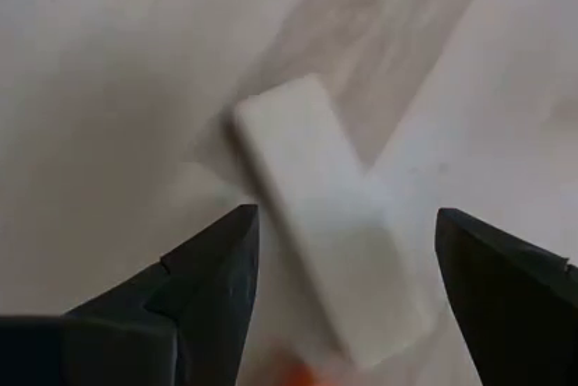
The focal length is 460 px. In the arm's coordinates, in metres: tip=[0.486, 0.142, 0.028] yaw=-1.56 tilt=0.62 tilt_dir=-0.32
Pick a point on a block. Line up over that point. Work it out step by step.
Block: at (325, 223)
Going straight down, the gripper lands at: (329, 230)
Gap right in the picture ≈ -0.001 m
Gap up in the picture ≈ 0.002 m
Picture right, in the arm's axes = (cos(yaw), sin(yaw)) = (cos(-1.56), sin(-1.56)) = (0.011, -1.000)
Picture up, in the arm's axes = (-sin(yaw), cos(yaw)) = (1.000, 0.011)
Move = gap right · picture right + gap up · picture up = -0.001 · (0.011, -1.000) + 0.002 · (1.000, 0.011) = (0.002, 0.001) m
Target = tip + move = (0.486, 0.142) + (0.002, 0.001) = (0.488, 0.143) m
Distance to move = √(0.002² + 0.001²) = 0.002 m
Lined up before moving (within 0.02 m)? 0.002 < 0.02, so yes
